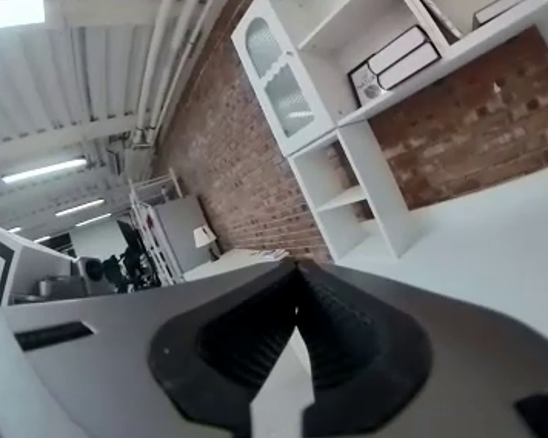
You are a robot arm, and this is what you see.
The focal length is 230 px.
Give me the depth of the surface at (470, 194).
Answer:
It's about 0.676m away.
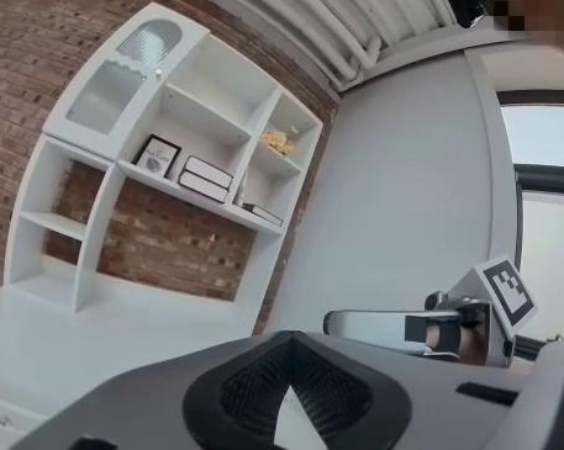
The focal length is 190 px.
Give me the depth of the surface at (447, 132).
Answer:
It's about 0.702m away.
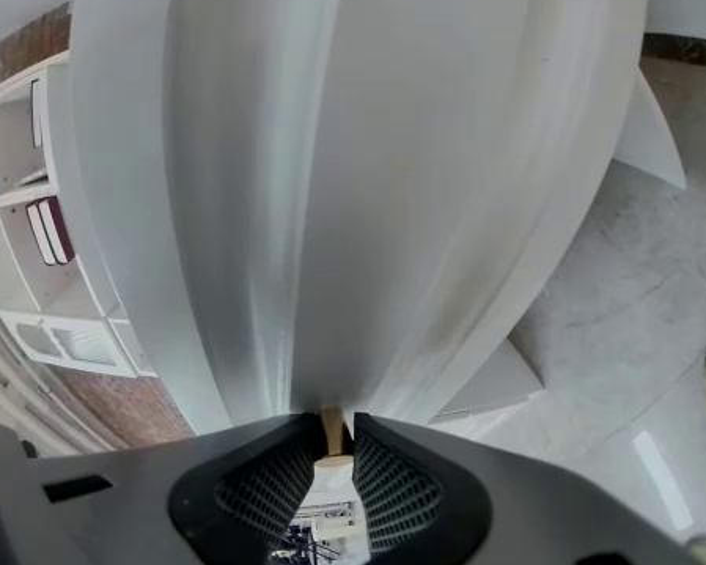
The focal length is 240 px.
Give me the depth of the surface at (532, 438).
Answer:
It's about 0.515m away.
